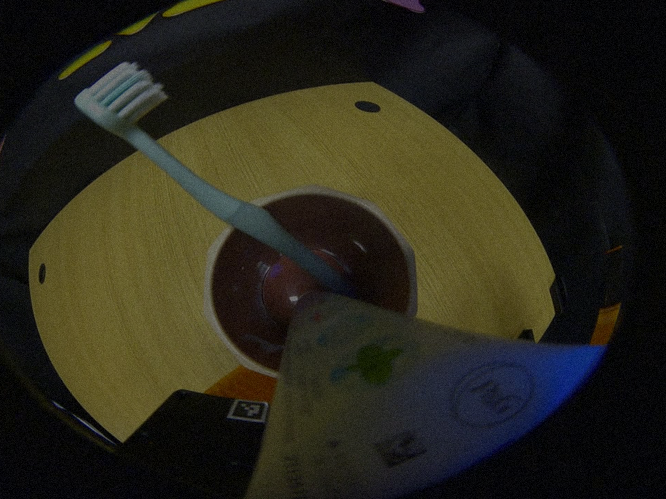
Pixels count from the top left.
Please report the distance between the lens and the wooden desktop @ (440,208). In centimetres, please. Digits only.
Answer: 48.3
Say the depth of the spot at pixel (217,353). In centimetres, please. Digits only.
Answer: 28.1
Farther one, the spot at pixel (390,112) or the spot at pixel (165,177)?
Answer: spot at pixel (390,112)
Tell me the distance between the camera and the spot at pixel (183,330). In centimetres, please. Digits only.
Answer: 28.2
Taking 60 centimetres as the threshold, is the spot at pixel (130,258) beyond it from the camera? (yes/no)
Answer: no
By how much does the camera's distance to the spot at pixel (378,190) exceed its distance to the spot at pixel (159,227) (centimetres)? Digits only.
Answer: 12.6
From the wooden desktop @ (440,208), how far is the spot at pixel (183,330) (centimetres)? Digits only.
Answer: 60.4
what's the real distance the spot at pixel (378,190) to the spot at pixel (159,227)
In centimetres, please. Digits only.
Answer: 46.6
